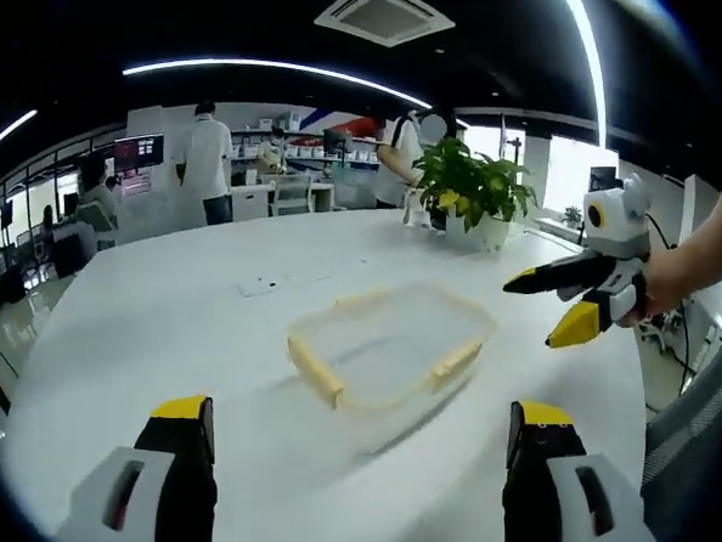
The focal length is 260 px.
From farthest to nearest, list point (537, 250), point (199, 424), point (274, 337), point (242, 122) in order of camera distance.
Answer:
point (242, 122), point (537, 250), point (274, 337), point (199, 424)

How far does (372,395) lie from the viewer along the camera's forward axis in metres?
0.217

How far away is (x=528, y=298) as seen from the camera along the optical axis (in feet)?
1.427

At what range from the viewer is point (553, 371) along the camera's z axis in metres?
0.241

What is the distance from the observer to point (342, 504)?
0.383ft

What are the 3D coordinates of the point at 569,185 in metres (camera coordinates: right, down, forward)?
(4.510, -1.944, 4.002)

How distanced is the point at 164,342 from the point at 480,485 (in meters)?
0.363

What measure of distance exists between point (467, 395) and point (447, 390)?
0.069ft

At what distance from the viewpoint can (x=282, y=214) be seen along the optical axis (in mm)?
2935

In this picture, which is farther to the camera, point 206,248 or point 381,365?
point 206,248

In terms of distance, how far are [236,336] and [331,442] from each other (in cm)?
18.0

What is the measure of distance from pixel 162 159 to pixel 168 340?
3145mm

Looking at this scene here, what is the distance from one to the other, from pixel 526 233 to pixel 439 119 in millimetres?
918

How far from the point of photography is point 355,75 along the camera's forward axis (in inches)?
154.27

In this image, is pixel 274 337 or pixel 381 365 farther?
pixel 274 337

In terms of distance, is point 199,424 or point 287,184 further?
point 287,184

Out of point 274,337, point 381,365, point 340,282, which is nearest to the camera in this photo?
point 381,365

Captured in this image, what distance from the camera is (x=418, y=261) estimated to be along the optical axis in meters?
0.573

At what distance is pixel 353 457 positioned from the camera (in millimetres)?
155

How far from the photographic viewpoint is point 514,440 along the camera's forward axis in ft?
0.219

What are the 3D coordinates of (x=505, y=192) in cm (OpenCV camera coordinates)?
(38.7, -21.7, 59.6)

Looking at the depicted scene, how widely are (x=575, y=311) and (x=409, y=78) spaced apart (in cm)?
562.7

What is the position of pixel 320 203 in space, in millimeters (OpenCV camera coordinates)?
(-522, -866, 3205)
